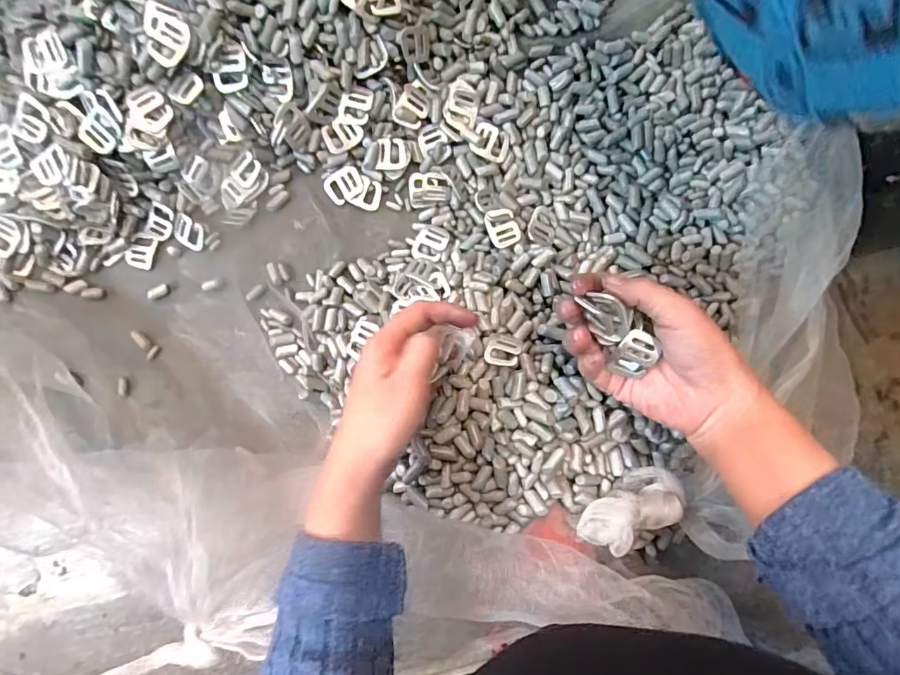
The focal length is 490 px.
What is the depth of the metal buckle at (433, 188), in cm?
43.0
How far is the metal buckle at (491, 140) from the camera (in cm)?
42.5
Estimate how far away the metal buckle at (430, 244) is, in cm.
42.6
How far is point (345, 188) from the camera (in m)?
0.429
